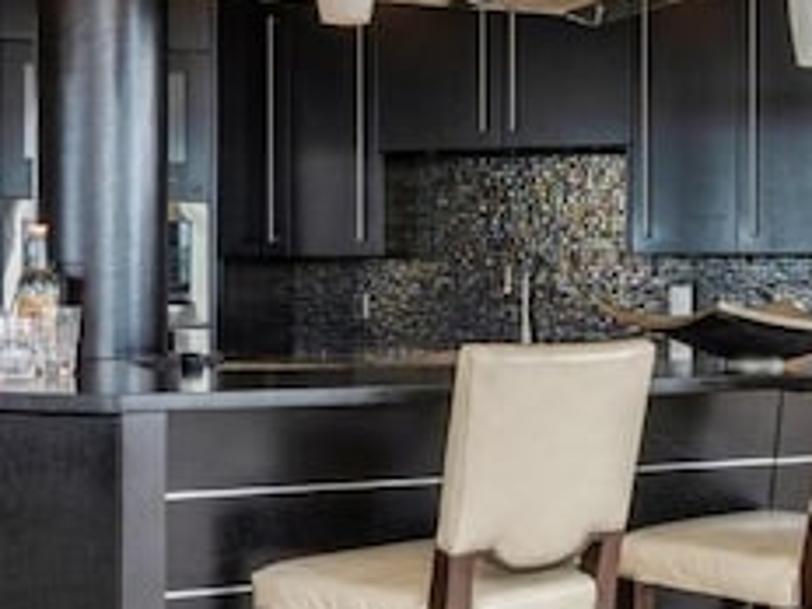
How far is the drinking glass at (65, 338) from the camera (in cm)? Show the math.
Edge pixels: (67, 304), (62, 381)
Actual size ~ 14.1 cm
Apparent size = sqrt((67 - 62)**2 + (381 - 304)**2) = 77 px
Focal length ~ 1650 px
Depth = focal length * actual size / apparent size = 1650 * 14.1 / 77 = 302.1 cm
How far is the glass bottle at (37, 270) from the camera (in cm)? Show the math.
Edge pixels: (48, 224), (33, 319)
Actual size ~ 17.9 cm
Apparent size = sqrt((48 - 33)**2 + (319 - 224)**2) = 96 px
Depth = focal length * actual size / apparent size = 1650 * 17.9 / 96 = 307.7 cm
